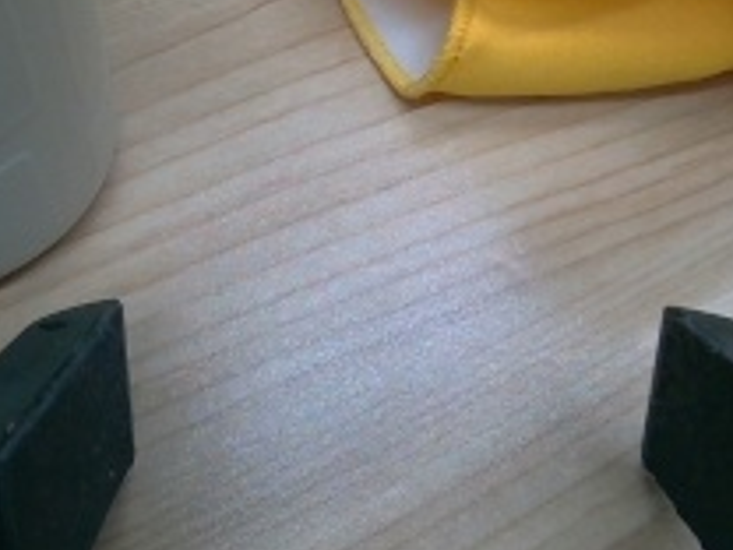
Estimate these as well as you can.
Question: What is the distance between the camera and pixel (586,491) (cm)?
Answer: Roughly 10.5 centimetres from the viewpoint.

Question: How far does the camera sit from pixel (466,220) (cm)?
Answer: Its depth is about 12.7 centimetres.

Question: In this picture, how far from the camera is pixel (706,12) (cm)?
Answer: Around 13.8 centimetres.

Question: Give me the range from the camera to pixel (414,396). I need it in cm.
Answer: I'd estimate 11.0 centimetres.

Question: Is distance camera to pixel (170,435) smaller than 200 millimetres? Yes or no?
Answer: Yes

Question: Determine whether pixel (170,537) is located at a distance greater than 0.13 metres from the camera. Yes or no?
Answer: No

